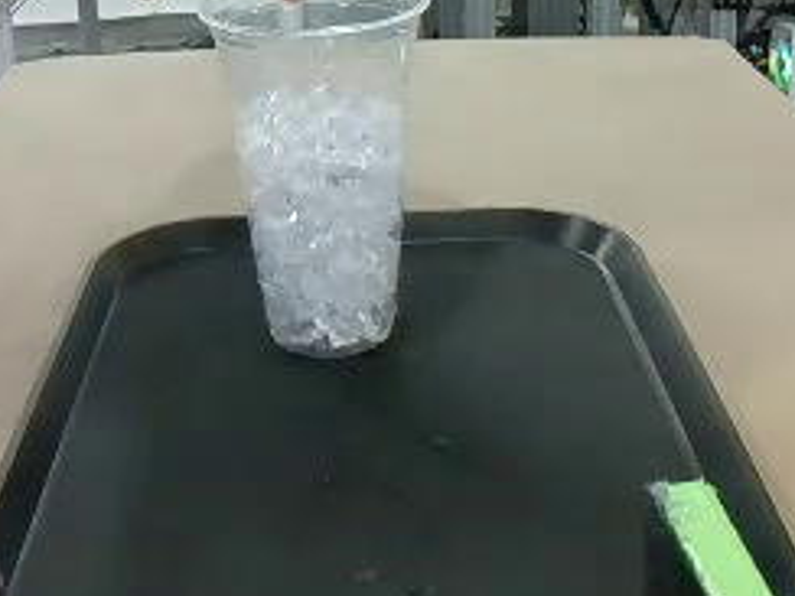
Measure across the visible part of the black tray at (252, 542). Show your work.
Physical size ~ 26.5 cm
Edges: (3, 487), (752, 466)
Size in pixels = sqrt((752 - 3)**2 + (487 - 466)**2) = 749 px
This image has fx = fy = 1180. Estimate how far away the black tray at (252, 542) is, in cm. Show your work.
Distance = focal length * physical size / size in pixels = 1180 * 26.5 / 749 = 41.7 cm
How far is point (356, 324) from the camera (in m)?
0.49
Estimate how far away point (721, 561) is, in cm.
11.7
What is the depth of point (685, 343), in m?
0.46
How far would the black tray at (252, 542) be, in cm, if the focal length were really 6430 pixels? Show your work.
Distance = focal length * physical size / size in pixels = 6430 * 26.5 / 749 = 227.5 cm
